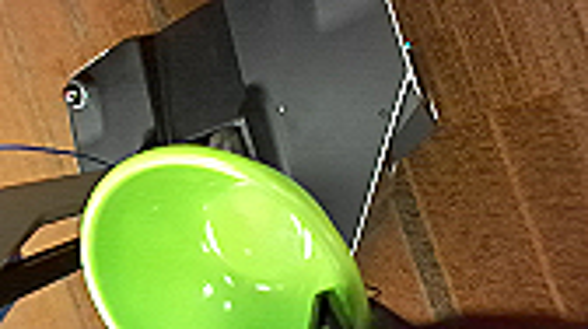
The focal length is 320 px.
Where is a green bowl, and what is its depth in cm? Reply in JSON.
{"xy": [211, 239], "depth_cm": 16.6}
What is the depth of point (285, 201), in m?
0.13
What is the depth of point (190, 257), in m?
0.16
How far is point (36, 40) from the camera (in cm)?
104.1
